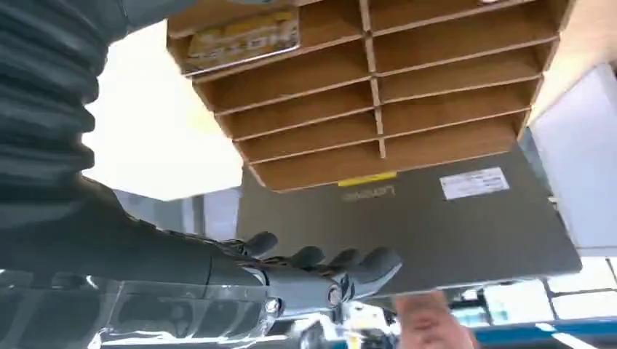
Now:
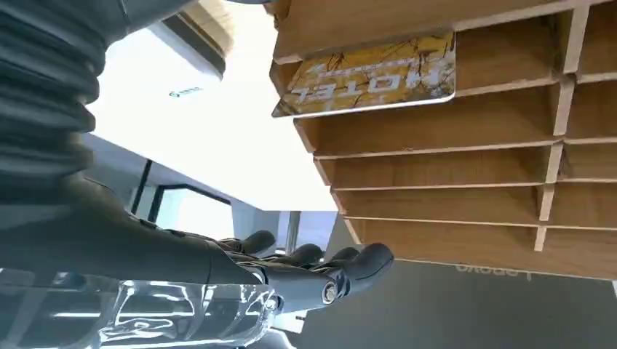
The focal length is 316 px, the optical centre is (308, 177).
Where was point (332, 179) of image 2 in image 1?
[232, 131]
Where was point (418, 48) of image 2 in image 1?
[275, 19]
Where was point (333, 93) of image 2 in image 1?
[223, 53]
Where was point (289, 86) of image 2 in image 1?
[189, 52]
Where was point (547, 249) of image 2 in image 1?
[388, 155]
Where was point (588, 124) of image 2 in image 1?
[386, 63]
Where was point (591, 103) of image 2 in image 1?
[385, 49]
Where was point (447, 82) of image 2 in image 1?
[294, 38]
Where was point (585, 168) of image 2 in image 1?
[393, 93]
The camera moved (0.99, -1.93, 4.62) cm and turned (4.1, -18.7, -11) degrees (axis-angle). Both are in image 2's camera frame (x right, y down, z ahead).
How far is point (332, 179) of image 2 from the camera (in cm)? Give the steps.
In image 1: (232, 131)
Lens distortion: small
Corrected for the turn = (232, 131) rotated by (-4.1, 18.7, 11) degrees = (344, 151)
Parallax in y = 151 - 179 = -28 px
Pixels from centre = 151 - 177 = -26 px
Depth = (focal length * move down - pixels from centre * move ahead) / parallax = (316 * (-1.93) - (-26) * 4.62) / (-28) = (-609.88 - (-120.12)) / (-28) = -489.76 / (-28) = 17.5 cm
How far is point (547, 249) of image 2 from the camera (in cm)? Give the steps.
In image 1: (388, 155)
Lens distortion: small
Corrected for the turn = (388, 155) rotated by (-4.1, 18.7, 11) degrees = (513, 205)
Parallax in y = 205 - 249 = -44 px
Pixels from centre = 205 - 177 = 28 px
Depth = (focal length * move down - pixels from centre * move ahead) / parallax = (316 * (-1.93) - 28 * 4.62) / (-44) = (-609.88 - 129.36) / (-44) = -739.24 / (-44) = 16.8 cm
